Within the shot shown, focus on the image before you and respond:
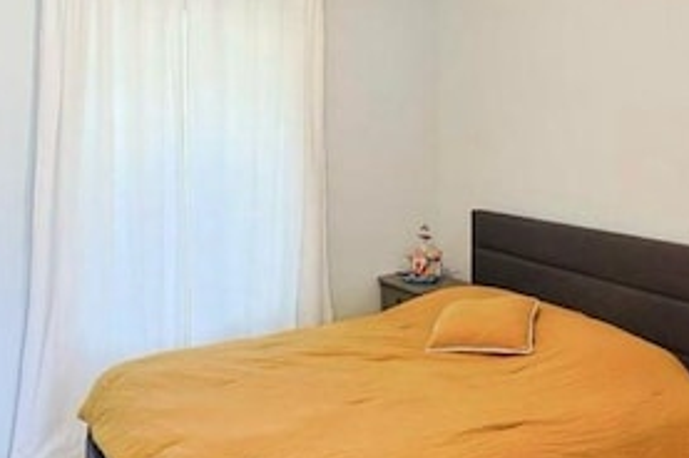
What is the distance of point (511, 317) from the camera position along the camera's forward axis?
2852 mm

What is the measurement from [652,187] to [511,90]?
98 centimetres

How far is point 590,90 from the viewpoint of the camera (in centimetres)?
312

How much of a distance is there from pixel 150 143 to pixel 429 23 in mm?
1818

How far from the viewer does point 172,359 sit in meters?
2.77

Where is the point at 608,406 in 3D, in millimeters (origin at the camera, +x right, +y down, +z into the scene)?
(816, 532, 2286)

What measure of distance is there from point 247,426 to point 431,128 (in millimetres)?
2474

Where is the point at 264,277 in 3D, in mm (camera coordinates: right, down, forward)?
(-405, 226, 3671)

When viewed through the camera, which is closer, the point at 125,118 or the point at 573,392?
the point at 573,392

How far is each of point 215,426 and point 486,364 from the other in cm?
105

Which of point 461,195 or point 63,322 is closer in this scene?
point 63,322

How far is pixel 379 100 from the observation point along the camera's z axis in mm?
3998

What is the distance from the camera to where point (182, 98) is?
3.38 m

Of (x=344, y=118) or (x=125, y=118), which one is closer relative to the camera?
(x=125, y=118)

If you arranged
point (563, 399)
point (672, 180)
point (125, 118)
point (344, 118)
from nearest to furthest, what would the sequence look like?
1. point (563, 399)
2. point (672, 180)
3. point (125, 118)
4. point (344, 118)

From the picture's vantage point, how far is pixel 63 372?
3.27 metres

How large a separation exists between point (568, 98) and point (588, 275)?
0.82m

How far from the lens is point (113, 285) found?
334 centimetres

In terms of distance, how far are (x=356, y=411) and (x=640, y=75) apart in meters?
1.80

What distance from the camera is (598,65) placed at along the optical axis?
3071 millimetres

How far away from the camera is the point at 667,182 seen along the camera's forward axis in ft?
9.19

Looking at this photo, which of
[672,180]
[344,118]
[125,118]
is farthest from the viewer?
[344,118]

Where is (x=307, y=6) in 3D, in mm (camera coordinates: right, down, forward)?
(-196, -1186, 3585)
